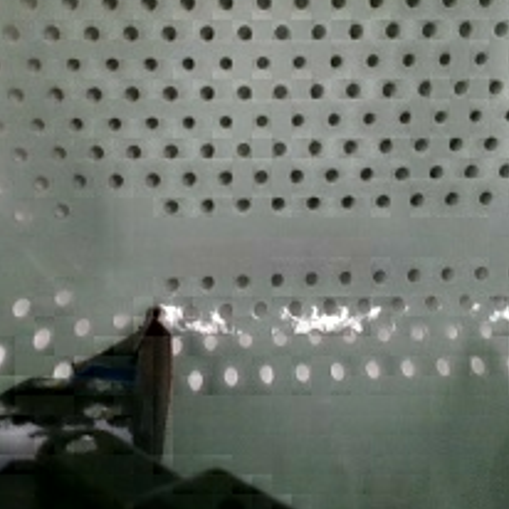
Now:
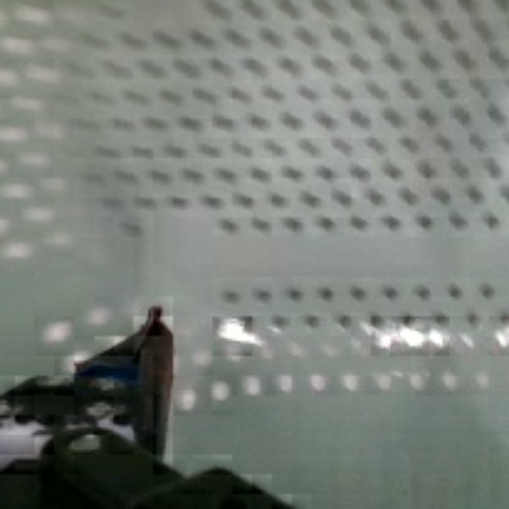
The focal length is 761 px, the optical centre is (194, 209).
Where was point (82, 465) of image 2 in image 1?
on the gripper
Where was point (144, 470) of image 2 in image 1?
on the gripper
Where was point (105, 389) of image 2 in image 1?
on the gripper
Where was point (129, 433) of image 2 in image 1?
on the gripper
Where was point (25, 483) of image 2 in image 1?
on the gripper
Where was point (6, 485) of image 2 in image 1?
on the gripper
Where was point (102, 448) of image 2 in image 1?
on the gripper
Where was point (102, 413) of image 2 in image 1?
on the gripper
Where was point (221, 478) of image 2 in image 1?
on the gripper
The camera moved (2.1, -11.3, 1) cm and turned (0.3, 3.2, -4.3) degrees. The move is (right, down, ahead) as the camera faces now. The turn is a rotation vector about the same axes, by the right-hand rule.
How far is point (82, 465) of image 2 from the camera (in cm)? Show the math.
In image 1: it moves with the camera, so can't triangulate
Depth ≈ 9.8 cm
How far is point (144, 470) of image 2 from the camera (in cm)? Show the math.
In image 1: it moves with the camera, so can't triangulate
Depth ≈ 9.8 cm
